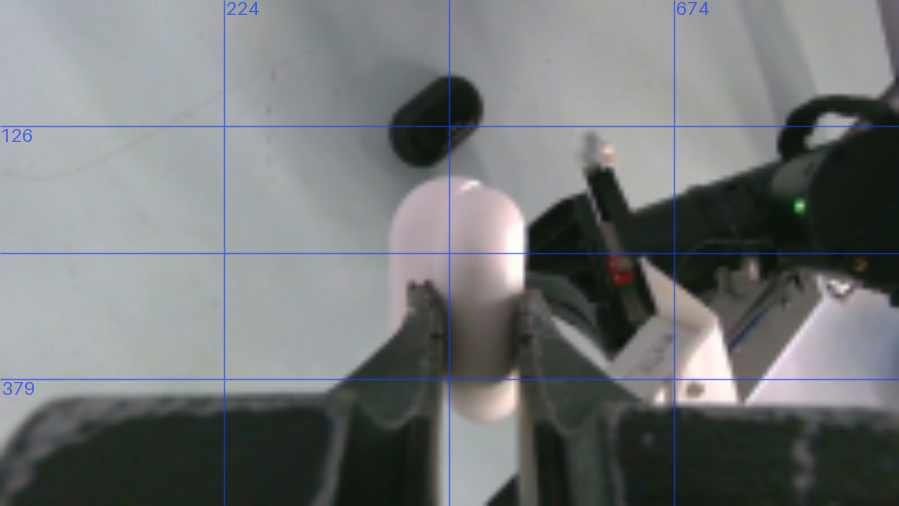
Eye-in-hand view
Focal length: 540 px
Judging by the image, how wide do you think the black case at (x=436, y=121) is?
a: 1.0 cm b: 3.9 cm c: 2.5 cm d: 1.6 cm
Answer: b
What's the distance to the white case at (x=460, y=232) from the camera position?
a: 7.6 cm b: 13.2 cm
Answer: b
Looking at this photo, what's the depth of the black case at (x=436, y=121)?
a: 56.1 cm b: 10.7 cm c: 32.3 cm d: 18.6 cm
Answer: c
